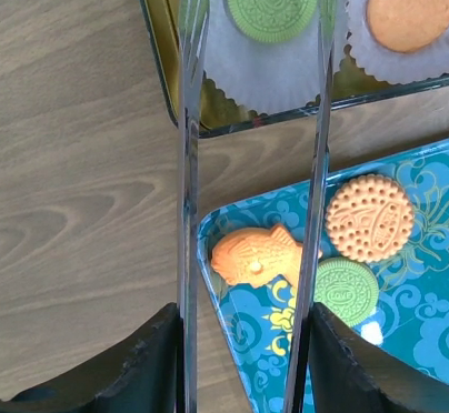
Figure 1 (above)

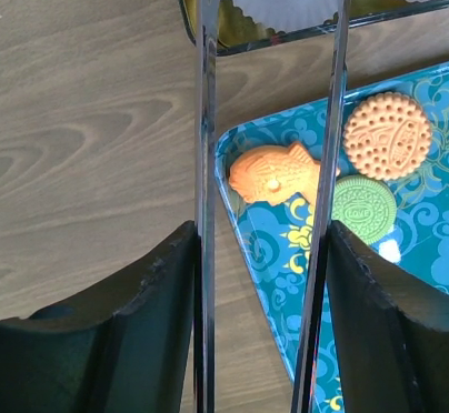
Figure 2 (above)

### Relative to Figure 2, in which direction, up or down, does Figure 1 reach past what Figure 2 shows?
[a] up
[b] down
[a] up

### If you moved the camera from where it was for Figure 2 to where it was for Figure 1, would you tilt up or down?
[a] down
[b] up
[b] up

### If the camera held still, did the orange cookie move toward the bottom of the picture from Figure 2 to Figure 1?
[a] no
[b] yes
[b] yes

